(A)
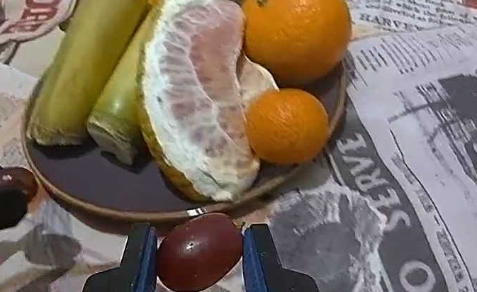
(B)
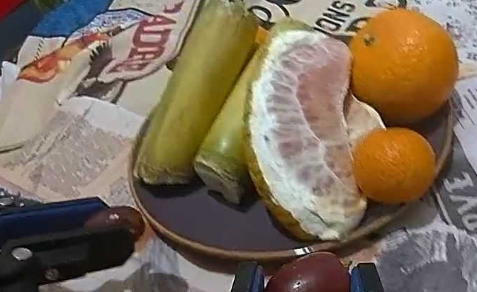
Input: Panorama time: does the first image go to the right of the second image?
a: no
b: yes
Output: b
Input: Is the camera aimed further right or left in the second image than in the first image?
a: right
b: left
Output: b
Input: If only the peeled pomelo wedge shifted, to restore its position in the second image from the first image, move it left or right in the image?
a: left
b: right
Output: b
